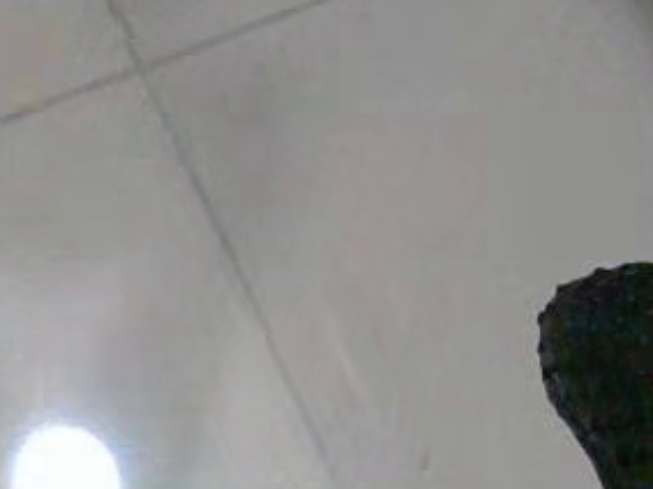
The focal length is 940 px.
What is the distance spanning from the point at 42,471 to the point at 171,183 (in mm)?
235

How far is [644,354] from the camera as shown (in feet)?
0.291

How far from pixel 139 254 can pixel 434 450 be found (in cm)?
25.7

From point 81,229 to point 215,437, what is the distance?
7.27 inches

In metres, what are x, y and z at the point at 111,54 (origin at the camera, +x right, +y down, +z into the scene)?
(-0.176, -0.156, 0.743)

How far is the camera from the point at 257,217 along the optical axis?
28.21 inches

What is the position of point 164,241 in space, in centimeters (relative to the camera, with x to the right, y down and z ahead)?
(-12.3, -0.2, 69.8)

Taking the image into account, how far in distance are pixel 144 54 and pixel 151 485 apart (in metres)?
0.343

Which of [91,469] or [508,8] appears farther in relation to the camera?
[508,8]

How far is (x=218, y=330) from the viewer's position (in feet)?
2.244

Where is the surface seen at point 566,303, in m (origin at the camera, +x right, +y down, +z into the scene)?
(0.026, 0.006, 0.106)

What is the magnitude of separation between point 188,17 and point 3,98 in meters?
0.168

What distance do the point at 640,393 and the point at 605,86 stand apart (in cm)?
79.0

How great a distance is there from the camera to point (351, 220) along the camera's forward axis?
731 mm

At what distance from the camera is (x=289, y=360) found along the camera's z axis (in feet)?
2.252

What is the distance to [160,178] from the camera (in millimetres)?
713

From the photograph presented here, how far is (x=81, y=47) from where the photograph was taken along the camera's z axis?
2.429ft

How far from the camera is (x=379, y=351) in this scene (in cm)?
70.0

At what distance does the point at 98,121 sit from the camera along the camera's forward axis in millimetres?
720
